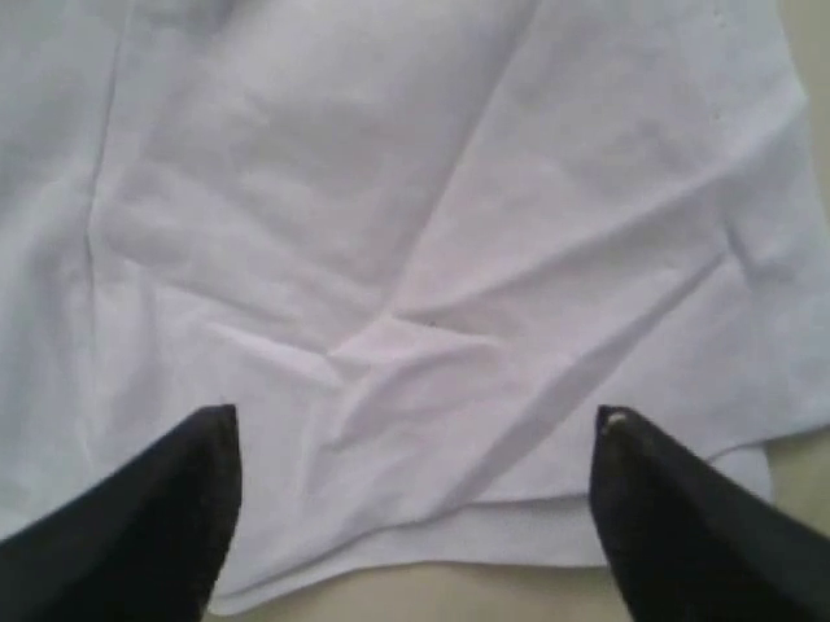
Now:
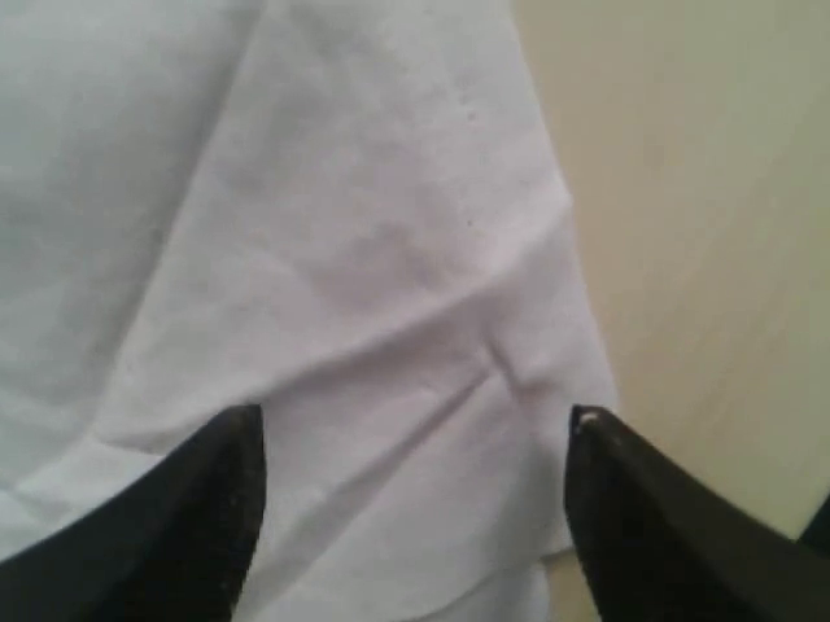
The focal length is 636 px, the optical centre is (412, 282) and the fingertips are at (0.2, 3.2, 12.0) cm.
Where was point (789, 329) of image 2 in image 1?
out of view
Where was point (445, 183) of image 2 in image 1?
[697, 82]
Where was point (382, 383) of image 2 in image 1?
[630, 263]
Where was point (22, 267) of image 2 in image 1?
[356, 172]
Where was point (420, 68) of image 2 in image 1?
out of view
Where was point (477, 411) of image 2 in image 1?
[714, 291]
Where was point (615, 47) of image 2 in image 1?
out of view
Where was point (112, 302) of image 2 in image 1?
[418, 200]
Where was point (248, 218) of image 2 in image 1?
[530, 127]
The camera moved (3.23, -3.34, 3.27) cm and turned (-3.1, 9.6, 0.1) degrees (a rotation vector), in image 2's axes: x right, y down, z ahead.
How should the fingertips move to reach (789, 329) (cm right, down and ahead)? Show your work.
Match in image 1: out of view, so can't triangulate
Depth ≈ 13.1 cm
Right of the camera = (x − centre x) × depth ÷ focal length = (789 − 412) × 13.1 ÷ 636 = 7.8 cm
Down from the camera = (y − centre y) × depth ÷ focal length = (329 − 282) × 13.1 ÷ 636 = 1.0 cm
Offset = (right, down, depth) − fingertips = (7.8, 1.0, 13.1) − (0.2, 3.2, 12.0) = (7.6, -2.2, 1.1) cm
Would the fingertips close on that exact spot? no
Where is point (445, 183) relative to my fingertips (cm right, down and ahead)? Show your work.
Match in image 1: (697, 82)
Lens distortion: small
Without the rotation = (697, 82) rotated by (3.1, -9.6, -0.1) degrees = (580, 56)
Disparity in x = 580 − 445 = 135 px
Pixels from centre = 580 − 412 = 168 px
Depth = (focal length × move right − pixels from centre × move ahead) ÷ disparity = (636 × 3.23 − 168 × 3.27) ÷ 135 = (2054.28 − 549.36) ÷ 135 = 1504.92 ÷ 135 = 11.1 cm
Right of the camera = (x − centre x) × depth ÷ focal length = (445 − 412) × 11.1 ÷ 636 = 0.6 cm
Down from the camera = (y − centre y) × depth ÷ focal length = (183 − 282) × 11.1 ÷ 636 = -1.7 cm
Offset = (right, down, depth) − fingertips = (0.6, -1.7, 11.1) − (0.2, 3.2, 12.0) = (0.4, -4.9, -0.9) cm
Would the fingertips close on that exact spot? no
